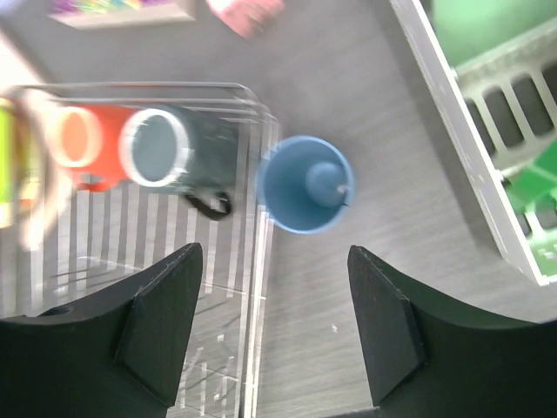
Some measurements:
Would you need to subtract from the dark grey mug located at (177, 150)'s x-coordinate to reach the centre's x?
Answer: no
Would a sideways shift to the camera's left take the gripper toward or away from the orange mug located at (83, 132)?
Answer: toward
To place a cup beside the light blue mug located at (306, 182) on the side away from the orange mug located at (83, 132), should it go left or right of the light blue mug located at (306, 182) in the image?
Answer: right
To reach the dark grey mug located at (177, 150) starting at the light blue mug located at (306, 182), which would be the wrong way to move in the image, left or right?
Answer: right
